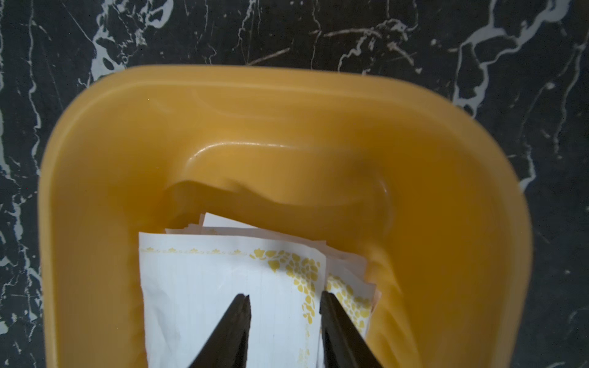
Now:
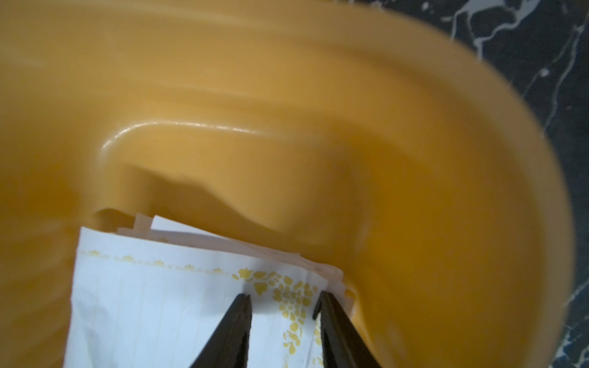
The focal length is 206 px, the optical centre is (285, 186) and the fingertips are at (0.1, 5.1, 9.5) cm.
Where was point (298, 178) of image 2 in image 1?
[329, 182]
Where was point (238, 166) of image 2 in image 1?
[282, 173]
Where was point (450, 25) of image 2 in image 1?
[457, 54]
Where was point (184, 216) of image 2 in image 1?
[239, 212]
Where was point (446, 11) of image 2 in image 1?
[452, 44]
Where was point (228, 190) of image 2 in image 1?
[274, 191]
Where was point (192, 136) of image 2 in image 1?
[250, 151]
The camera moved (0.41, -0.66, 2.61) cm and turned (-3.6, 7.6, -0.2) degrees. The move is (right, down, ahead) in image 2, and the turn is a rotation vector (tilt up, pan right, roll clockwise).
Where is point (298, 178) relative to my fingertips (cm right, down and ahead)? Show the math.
Match in image 1: (329, 182)
Lens distortion: small
Corrected for the turn = (329, 182) rotated by (3.6, -7.6, 0.2) degrees = (301, 169)
Parallax in y = 169 - 178 = -9 px, too small to triangulate
Depth: about 9.3 cm
Right of the camera = (x - centre x) * depth / focal length = (298 - 285) * 9.3 / 206 = 0.6 cm
Down from the camera = (y - centre y) * depth / focal length = (178 - 186) * 9.3 / 206 = -0.4 cm
Offset = (right, down, depth) - fingertips = (0.6, -0.4, 9.3) - (0.1, 5.1, 9.5) = (0.5, -5.5, -0.2) cm
Is that point where the fingertips would close? no
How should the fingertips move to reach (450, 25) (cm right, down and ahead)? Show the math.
Match in image 1: (457, 54)
Lens distortion: small
Corrected for the turn = (457, 54) rotated by (3.6, -7.6, 0.2) degrees = (421, 49)
Parallax in x = 421 - 450 = -29 px
Pixels from centre = 421 - 285 = 136 px
Depth = (focal length * move right - pixels from centre * move ahead) / parallax = (206 * 0.41 - 136 * 2.61) / (-29) = (84.46 - 354.96) / (-29) = -270.5 / (-29) = 9.3 cm
Right of the camera: about 7.5 cm
Down from the camera: about -6.8 cm
Offset = (right, down, depth) - fingertips = (7.5, -6.8, 9.3) - (0.1, 5.1, 9.5) = (7.4, -11.9, -0.2) cm
Is that point where the fingertips would close? no
